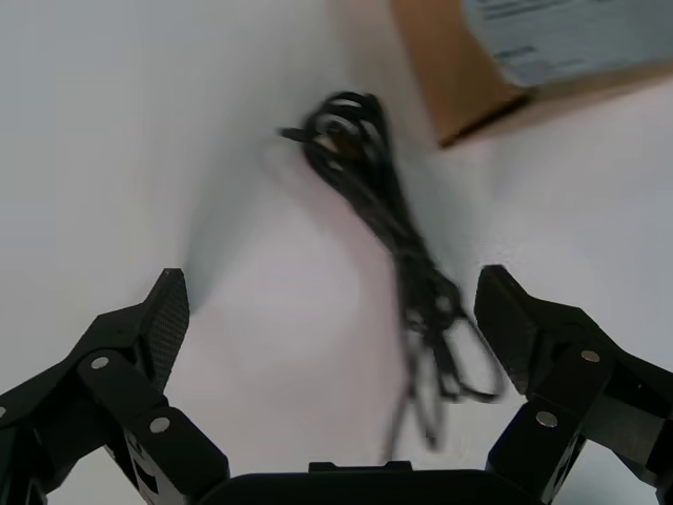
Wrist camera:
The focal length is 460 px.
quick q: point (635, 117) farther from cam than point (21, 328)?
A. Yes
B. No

A.

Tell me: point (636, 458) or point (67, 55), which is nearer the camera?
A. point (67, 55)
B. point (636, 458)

B.

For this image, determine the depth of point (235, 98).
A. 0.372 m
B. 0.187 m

B.

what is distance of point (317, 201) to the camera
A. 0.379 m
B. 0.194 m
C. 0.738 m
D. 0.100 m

B.

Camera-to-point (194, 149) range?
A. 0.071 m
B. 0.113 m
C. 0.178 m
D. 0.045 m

C.

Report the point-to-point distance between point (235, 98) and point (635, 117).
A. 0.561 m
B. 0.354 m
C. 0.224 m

C.

